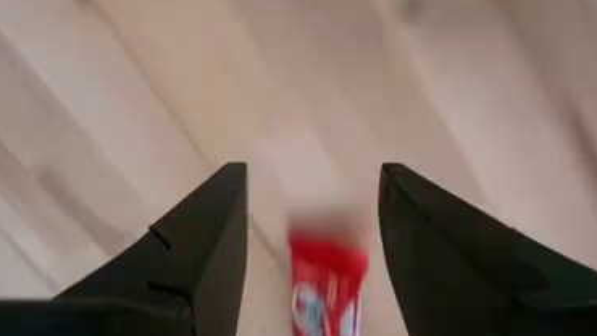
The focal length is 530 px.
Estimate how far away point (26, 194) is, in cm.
25.9
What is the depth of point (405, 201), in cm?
8.8
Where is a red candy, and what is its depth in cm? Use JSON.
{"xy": [326, 302], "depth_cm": 22.6}
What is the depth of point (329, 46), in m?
0.187
